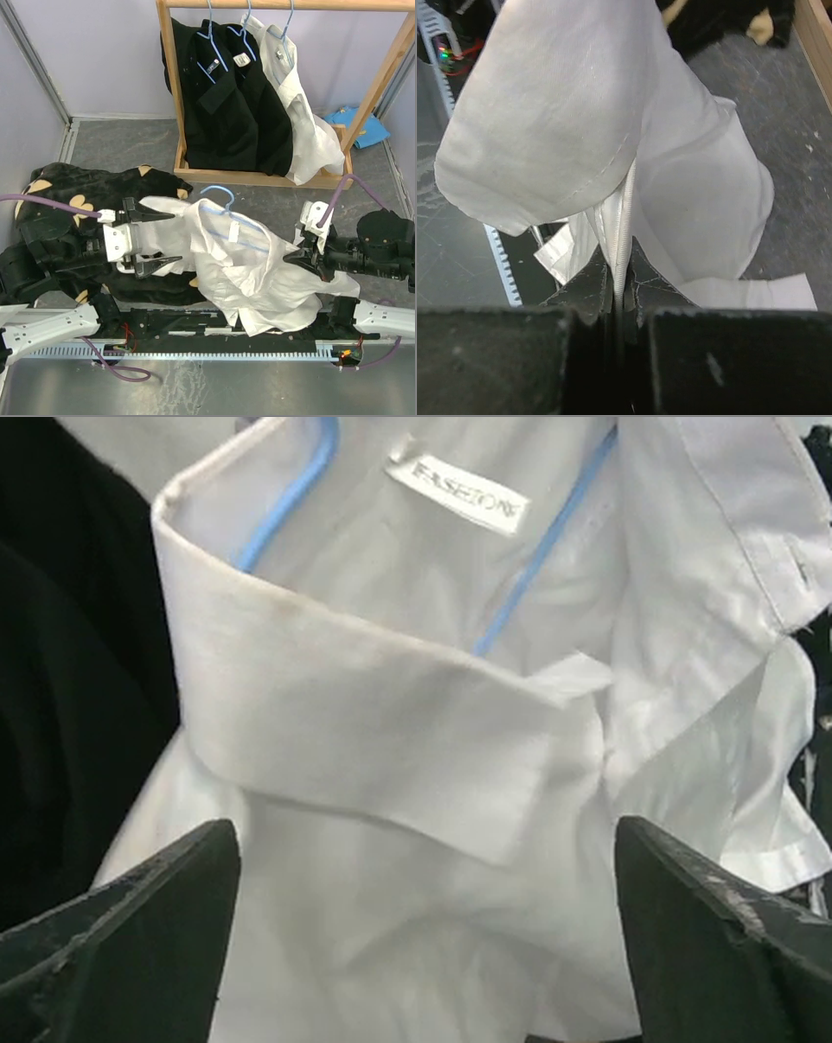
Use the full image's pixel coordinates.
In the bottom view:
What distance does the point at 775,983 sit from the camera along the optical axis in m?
0.077

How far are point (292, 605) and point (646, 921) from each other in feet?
0.289

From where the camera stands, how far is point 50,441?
0.402m

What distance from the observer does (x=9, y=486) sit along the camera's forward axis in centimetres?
40.2

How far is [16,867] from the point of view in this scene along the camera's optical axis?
0.562 metres

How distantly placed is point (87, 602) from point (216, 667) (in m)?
0.344

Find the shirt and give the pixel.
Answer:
[385, 848]

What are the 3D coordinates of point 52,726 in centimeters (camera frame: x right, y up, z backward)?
(-21.9, 0.2, -46.3)

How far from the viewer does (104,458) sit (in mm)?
462

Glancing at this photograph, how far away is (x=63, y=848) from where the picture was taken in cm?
54.0

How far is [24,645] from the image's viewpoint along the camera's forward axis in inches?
16.31

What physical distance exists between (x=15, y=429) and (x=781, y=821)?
19.92 inches

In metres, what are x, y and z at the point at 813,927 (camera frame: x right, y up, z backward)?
(0.047, -0.023, -0.088)

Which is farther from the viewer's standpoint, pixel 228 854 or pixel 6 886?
pixel 6 886

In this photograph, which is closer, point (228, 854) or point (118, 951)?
point (118, 951)

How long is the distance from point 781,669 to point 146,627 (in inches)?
16.55

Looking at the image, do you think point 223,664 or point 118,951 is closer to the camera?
point 118,951

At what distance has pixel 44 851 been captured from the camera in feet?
1.806
